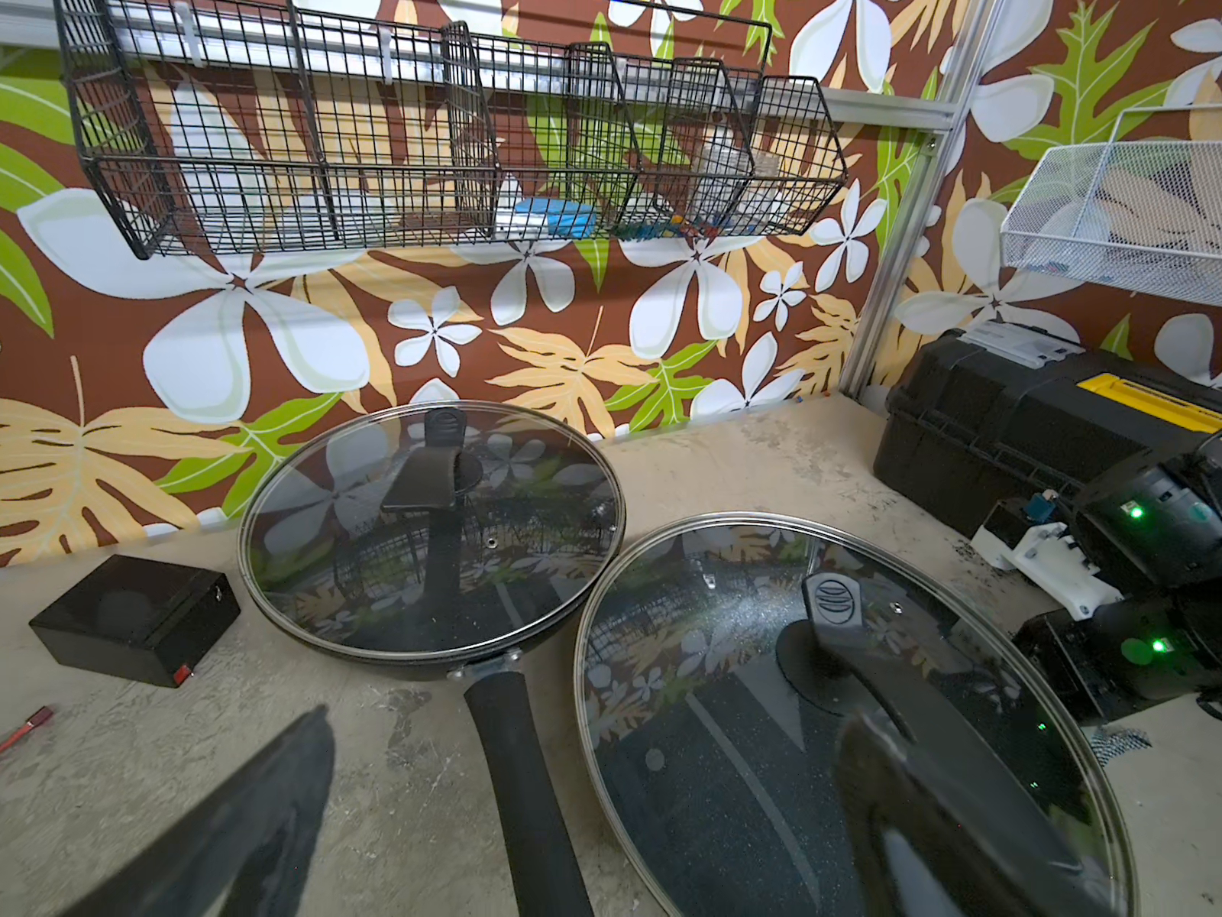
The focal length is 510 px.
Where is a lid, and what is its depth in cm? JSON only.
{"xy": [669, 635], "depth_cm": 36.1}
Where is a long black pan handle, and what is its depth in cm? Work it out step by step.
Position in the image: (537, 842)
Opposite edges: (498, 806), (553, 790)
Apparent span = √((553 − 498)² + (806 − 790)²) = 57 px
Actual span ≈ 2.7 cm
Distance = focal length × actual span ÷ apparent span = 510 × 2.7 ÷ 57 = 24.2 cm
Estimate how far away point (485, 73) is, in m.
0.434
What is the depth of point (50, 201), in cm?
38.1
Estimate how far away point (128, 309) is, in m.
0.433
